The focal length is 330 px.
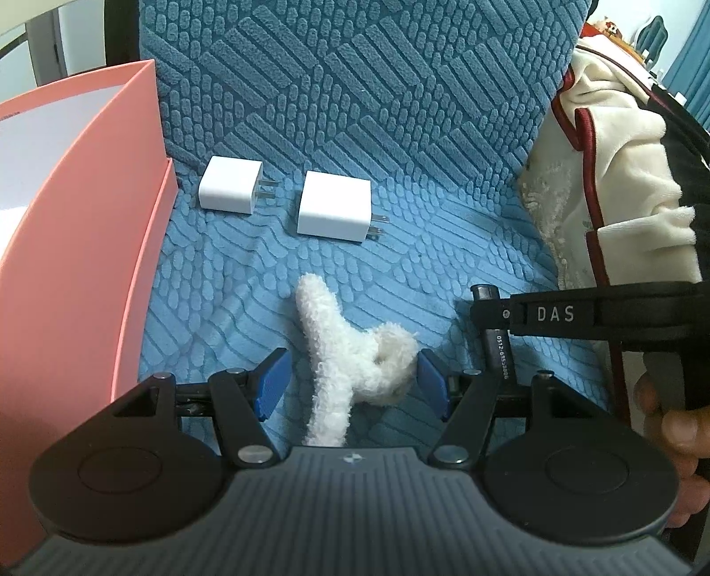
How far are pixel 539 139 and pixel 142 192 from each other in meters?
0.357

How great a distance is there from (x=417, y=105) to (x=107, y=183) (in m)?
0.232

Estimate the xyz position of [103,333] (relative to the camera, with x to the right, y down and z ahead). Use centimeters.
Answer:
(-12.0, 2.6, 12.2)

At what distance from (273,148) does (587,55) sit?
323 millimetres

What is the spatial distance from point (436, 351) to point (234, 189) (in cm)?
18.4

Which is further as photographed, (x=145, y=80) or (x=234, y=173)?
(x=234, y=173)

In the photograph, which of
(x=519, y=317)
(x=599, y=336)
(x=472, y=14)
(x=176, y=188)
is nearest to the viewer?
(x=599, y=336)

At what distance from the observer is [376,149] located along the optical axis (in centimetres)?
27.6

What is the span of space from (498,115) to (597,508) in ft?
1.007

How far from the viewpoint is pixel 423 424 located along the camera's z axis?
182 millimetres

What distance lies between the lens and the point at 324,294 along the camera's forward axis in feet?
0.597

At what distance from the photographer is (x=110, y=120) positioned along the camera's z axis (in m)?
0.116

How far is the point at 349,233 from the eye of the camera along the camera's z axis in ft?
0.802

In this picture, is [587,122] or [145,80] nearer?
[145,80]

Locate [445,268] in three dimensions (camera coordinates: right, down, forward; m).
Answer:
(0.070, -0.008, 0.259)

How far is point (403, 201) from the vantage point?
29.6 centimetres

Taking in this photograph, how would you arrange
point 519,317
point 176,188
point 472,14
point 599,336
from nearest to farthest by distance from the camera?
point 599,336 → point 519,317 → point 472,14 → point 176,188

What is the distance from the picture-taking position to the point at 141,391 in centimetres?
7.7

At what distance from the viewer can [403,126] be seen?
0.262 m

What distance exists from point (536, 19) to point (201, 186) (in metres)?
0.308

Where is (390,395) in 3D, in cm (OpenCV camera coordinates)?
(1.7, 5.7, 15.6)

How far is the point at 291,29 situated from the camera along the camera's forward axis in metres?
0.180

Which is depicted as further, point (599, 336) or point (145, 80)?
point (145, 80)
